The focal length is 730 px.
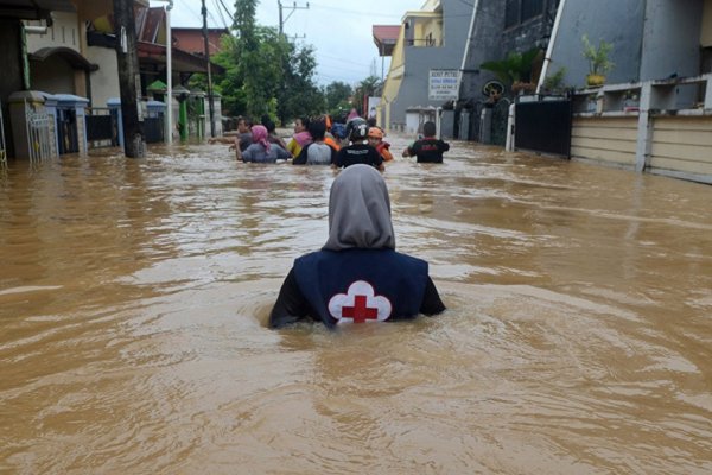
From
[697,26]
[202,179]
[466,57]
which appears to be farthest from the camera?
[466,57]

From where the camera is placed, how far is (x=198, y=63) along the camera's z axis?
3269 cm

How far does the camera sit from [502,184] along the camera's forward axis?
12828 mm

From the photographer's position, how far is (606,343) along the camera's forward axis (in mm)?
3945

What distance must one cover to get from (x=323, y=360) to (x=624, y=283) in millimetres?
2760

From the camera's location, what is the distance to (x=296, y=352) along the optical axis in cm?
377

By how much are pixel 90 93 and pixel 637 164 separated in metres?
19.3

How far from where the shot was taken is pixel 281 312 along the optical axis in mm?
4043

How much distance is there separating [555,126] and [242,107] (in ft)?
97.1

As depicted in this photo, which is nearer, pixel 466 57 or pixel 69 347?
pixel 69 347

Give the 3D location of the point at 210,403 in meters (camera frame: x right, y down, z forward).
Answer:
(-0.63, 0.72, 3.15)

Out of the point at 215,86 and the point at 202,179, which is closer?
the point at 202,179

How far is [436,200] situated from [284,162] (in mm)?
7007

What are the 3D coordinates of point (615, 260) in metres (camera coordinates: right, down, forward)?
(2.20, 0.20, 6.16)

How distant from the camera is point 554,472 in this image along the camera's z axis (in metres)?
2.55

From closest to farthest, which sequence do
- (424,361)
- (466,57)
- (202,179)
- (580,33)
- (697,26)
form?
(424,361) → (202,179) → (697,26) → (580,33) → (466,57)

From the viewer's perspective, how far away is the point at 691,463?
2607mm

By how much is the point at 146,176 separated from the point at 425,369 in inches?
447

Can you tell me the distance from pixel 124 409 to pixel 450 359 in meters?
1.58

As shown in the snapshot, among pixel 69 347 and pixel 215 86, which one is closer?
pixel 69 347

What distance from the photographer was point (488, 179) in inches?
539

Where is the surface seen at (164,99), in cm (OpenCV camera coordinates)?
(-915, -660, 3475)

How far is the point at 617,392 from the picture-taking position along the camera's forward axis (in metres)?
3.26
